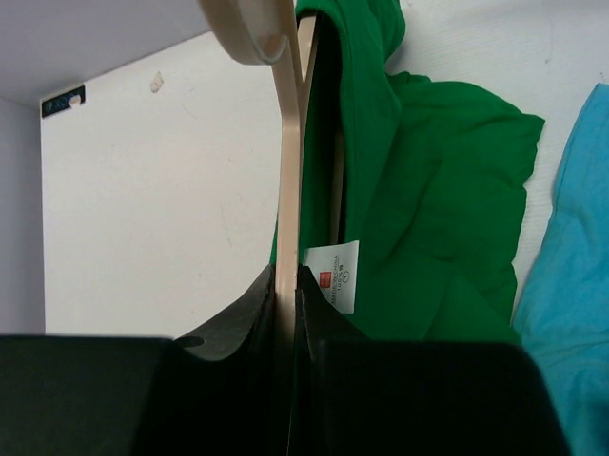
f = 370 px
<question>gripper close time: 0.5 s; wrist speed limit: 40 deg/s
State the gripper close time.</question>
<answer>0.5 s</answer>
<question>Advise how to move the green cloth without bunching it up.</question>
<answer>Lift it gently by its edges and keep it spread out as you move it.</answer>
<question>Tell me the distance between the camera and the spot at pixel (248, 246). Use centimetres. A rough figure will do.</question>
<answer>49 centimeters.</answer>
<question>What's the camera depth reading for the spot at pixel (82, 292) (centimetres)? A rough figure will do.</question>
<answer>60 centimeters.</answer>
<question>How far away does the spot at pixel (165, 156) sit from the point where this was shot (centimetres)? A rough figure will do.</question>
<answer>56 centimeters.</answer>
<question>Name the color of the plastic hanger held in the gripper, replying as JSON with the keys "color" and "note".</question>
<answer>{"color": "beige", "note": "The held item is beige and may be a hanger, but it looks more like wood than plastic."}</answer>
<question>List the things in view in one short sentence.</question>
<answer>There is a dark two-fingered gripper, a beige wood-like piece, a green cloth with a white tag, a blue cloth and a white surface with a small dark sticker-like strip.</answer>
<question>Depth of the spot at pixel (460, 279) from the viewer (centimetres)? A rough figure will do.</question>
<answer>37 centimeters.</answer>
